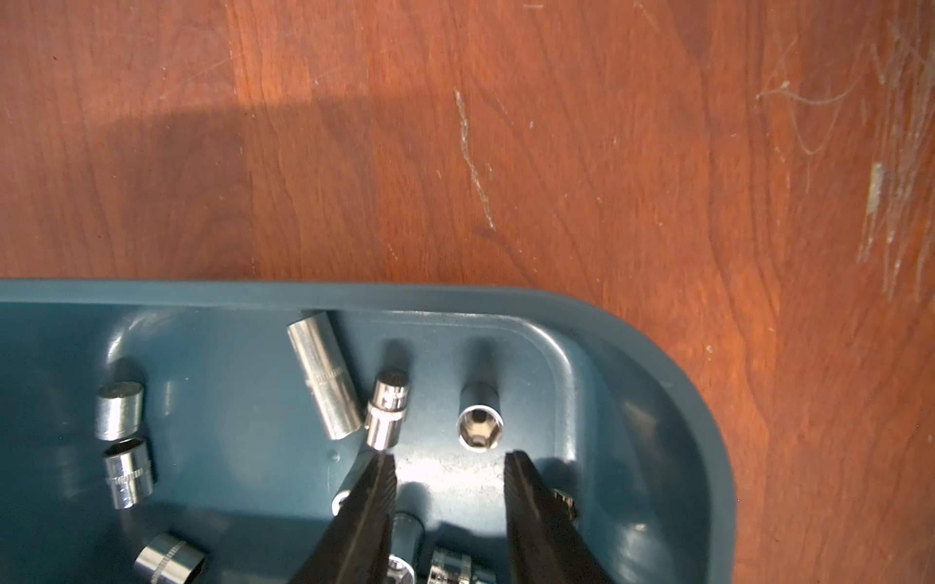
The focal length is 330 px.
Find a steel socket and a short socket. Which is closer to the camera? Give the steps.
Steel socket: at (478, 420), depth: about 13.2 cm
Short socket: at (128, 467), depth: about 15.2 cm
Comparison: 13.2 < 15.2
Closer to the camera: steel socket
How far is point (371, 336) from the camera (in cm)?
14.1
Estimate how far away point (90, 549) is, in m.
0.152
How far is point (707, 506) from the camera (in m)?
0.070
